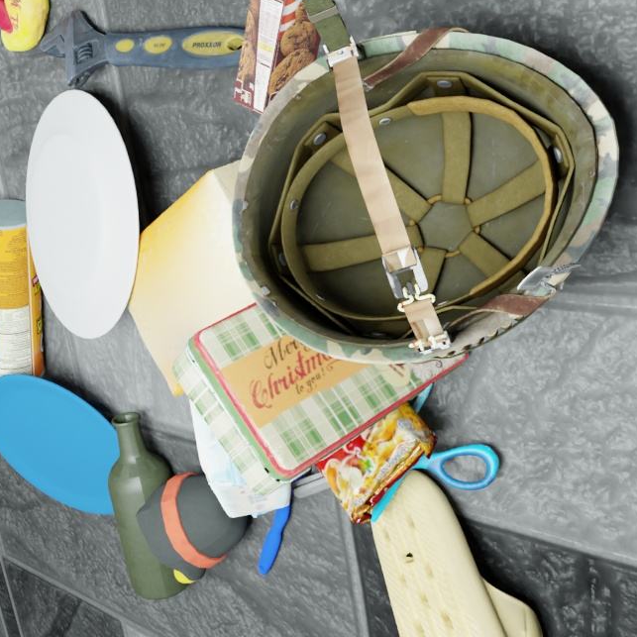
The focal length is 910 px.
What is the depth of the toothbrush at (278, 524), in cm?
88.7
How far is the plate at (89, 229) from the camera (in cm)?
88.9
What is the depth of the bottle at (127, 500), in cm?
100.1
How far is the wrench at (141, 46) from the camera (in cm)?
80.1
